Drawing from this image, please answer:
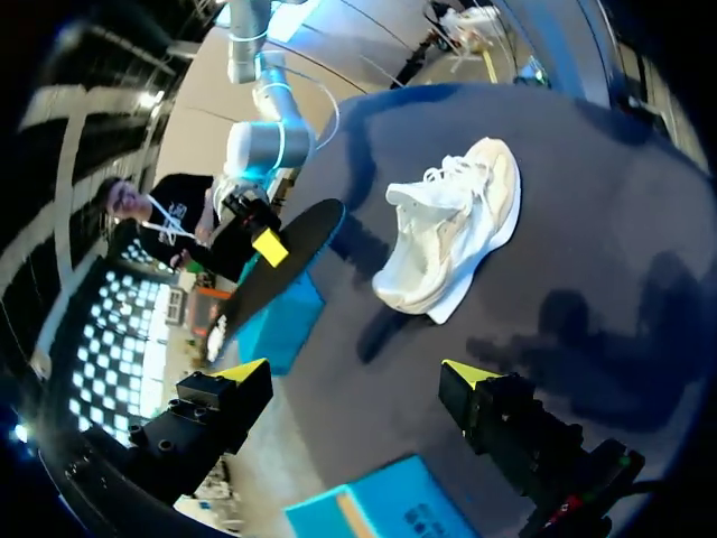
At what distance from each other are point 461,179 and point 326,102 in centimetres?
212.0

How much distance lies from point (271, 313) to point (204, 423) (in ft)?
1.657

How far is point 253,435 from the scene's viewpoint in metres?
2.855

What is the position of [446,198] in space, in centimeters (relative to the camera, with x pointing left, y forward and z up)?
(-9.3, 22.5, 7.8)

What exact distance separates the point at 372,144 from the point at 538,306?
1.884 ft

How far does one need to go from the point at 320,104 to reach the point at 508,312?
223.3 cm

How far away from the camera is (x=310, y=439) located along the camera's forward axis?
50.8 cm

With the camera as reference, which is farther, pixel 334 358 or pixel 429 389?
pixel 334 358

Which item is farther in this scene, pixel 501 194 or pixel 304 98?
pixel 304 98

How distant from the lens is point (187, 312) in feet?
9.711

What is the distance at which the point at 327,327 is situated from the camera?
560 millimetres

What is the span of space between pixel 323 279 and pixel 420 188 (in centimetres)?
44.6

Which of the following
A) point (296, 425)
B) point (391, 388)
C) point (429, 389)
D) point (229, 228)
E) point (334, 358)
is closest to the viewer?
point (229, 228)

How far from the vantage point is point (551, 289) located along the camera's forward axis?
217mm

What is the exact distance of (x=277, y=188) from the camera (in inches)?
67.03

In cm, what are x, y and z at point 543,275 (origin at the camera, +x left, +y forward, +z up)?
(-23.5, 22.9, -0.1)

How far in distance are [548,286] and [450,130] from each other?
0.347m

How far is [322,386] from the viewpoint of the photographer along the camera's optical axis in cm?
52.6

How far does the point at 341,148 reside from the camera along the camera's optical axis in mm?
738

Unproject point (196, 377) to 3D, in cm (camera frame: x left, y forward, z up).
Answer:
(6.0, 6.8, -3.9)

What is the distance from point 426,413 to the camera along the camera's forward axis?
12.18 inches

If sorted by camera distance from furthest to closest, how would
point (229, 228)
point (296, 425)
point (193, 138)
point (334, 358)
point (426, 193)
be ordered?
point (193, 138) → point (296, 425) → point (334, 358) → point (229, 228) → point (426, 193)

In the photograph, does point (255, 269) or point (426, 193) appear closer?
point (426, 193)
